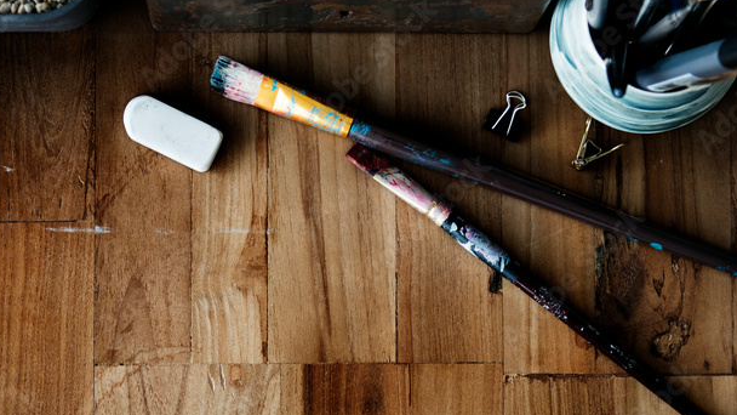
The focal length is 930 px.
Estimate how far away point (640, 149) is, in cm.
44.6
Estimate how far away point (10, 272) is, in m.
0.446
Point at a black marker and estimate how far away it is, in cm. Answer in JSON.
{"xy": [715, 60], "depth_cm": 34.9}
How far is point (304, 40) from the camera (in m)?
0.447
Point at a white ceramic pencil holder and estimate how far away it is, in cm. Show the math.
Location: (594, 79)
Edge pixels: (548, 40), (713, 106)
Apparent size = √((713 - 548)² + (106 - 40)²) = 178 px
Physical size ≈ 7.8 cm
Distance = focal length × physical size / apparent size = 930 × 7.8 / 178 = 40.8 cm
